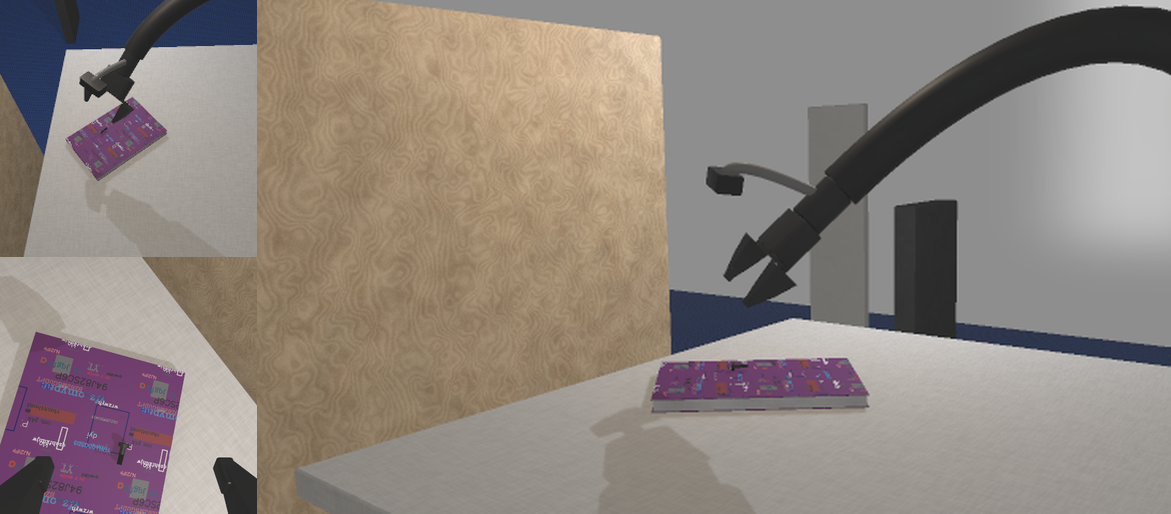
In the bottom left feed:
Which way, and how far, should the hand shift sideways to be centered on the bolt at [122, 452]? 1.1 centimeters left
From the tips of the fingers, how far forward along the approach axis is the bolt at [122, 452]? 6.3 centimeters
